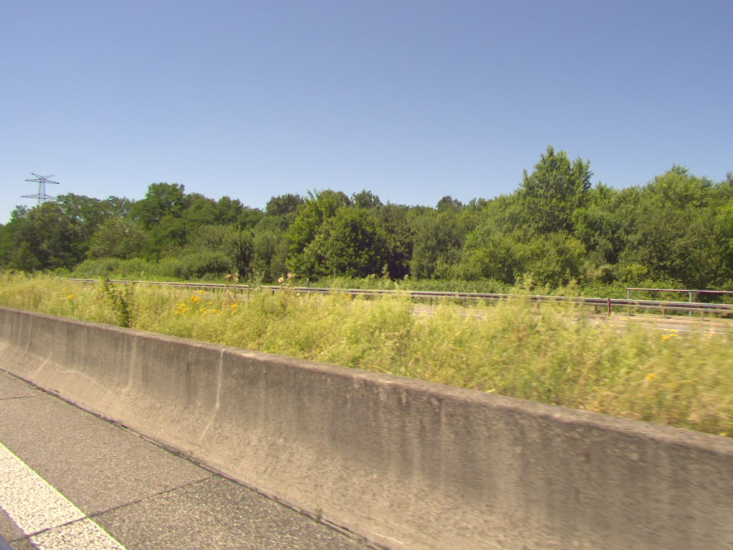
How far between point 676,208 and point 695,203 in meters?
1.75

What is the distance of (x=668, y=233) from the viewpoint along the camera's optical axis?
35.1m

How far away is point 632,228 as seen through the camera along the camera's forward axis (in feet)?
126

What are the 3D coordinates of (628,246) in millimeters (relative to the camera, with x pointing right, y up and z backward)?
(18886, 1992, -37857)

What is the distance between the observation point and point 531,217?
46827 millimetres

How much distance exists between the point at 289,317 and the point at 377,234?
49.3 metres

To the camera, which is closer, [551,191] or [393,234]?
[551,191]

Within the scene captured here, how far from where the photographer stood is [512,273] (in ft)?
107

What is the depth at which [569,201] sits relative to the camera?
4416 cm

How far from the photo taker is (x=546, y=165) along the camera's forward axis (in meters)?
46.9

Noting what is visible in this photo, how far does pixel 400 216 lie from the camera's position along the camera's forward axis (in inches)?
2544

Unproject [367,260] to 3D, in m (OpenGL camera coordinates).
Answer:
(0.23, 1.43, -55.42)

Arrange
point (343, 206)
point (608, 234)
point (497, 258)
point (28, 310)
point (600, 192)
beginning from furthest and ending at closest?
point (343, 206), point (600, 192), point (608, 234), point (497, 258), point (28, 310)

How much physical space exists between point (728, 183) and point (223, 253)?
6493 cm

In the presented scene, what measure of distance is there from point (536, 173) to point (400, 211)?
66.7 feet

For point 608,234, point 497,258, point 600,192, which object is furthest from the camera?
point 600,192

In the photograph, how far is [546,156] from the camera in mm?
47181

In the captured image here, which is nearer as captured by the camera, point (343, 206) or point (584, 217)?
point (584, 217)

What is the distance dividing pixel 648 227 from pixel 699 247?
338 cm

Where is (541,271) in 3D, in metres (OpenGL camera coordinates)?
(10.30, 0.18, -31.21)

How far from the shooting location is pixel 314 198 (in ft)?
206

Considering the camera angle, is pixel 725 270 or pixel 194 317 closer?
pixel 194 317

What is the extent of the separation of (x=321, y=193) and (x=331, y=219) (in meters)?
3.25
